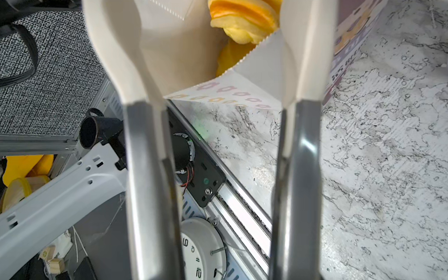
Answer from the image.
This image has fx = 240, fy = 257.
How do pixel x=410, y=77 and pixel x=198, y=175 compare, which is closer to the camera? Pixel x=410, y=77 is closest.
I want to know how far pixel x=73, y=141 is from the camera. Looks like 27.3 inches.
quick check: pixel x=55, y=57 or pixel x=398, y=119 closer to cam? pixel x=398, y=119
